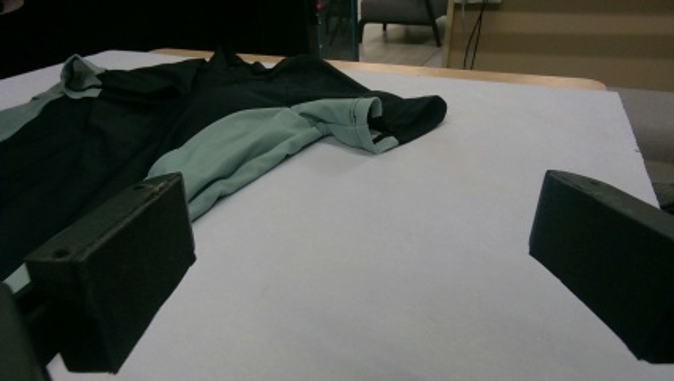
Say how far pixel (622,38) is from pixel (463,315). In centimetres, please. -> approximately 147.0 cm
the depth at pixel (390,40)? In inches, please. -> approximately 133.6 in
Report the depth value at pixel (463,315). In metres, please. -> approximately 0.152 m
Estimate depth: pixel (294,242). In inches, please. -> approximately 7.8 in
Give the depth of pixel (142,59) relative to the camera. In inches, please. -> approximately 22.8 in
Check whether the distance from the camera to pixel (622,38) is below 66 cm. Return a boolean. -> false
